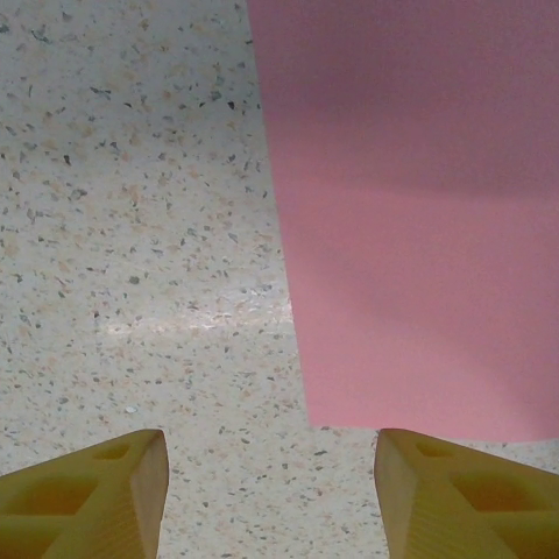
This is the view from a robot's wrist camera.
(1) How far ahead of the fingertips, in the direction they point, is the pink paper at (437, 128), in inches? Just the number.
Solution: 3.3
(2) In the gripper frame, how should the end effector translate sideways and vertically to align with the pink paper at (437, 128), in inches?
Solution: right: 2.1 / up: 2.1
